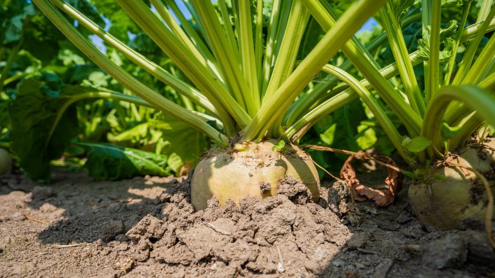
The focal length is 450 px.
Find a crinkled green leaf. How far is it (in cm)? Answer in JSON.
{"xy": [39, 127], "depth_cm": 67.7}
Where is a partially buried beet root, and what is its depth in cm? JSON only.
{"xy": [250, 172], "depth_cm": 38.9}
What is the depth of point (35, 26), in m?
0.771
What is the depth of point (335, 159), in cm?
59.7
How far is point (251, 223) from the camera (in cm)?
36.6
